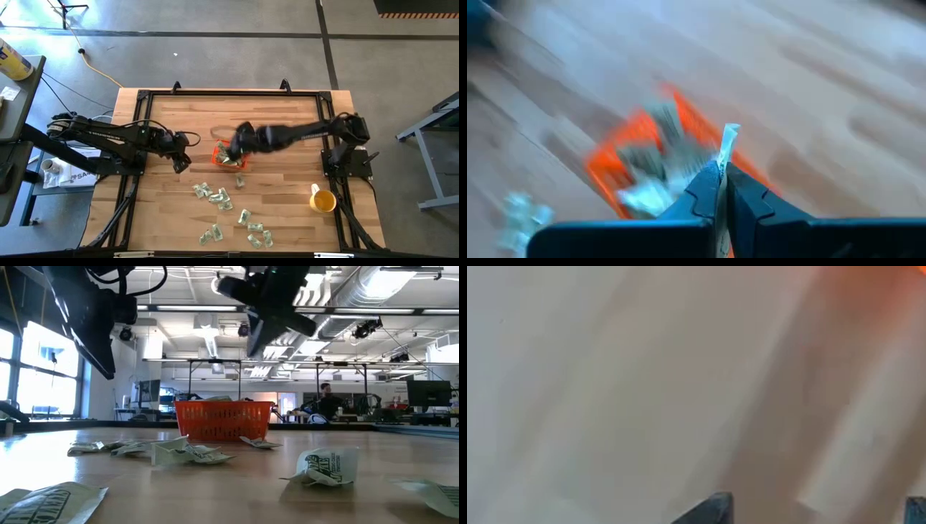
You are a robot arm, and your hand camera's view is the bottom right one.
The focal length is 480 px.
> How far does the point at x=738, y=392 sit from the point at x=698, y=335? Measure in inches.
around 1.2 inches
> What's the z-distance of the point at x=738, y=401 from the camera? Measure in inches.
around 8.3 inches
> Give the depth of the point at x=698, y=335 relative to the camera. Measure in inches.
around 8.5 inches
